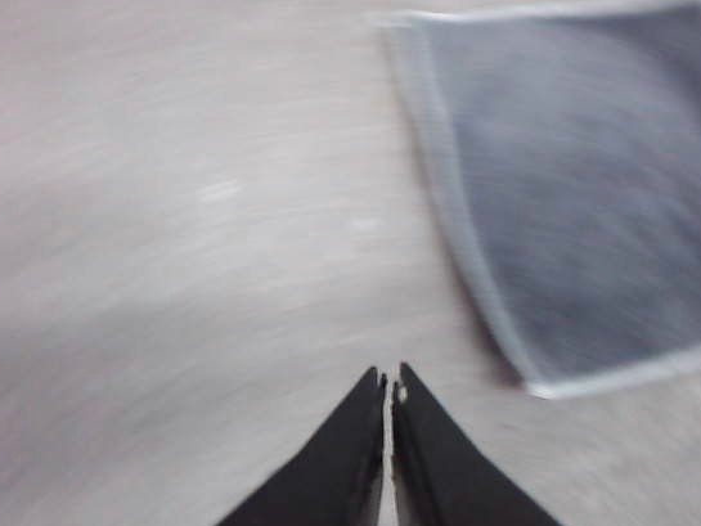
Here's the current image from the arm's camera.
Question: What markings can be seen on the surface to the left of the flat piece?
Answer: Faint, blurry pale streaks

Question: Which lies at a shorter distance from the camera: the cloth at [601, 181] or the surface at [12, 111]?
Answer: surface at [12, 111]

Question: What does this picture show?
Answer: A blurry view of a dark, flat piece with a pale border, possibly a cloth, lying on a light greyish surface, with two dark gripper fingers at the bottom edge.

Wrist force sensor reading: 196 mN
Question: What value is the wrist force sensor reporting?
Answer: The wrist force sensor reports 196 mN.

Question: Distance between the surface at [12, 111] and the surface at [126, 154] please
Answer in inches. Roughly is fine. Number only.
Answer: 2

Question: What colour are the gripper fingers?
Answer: Black or very dark grey

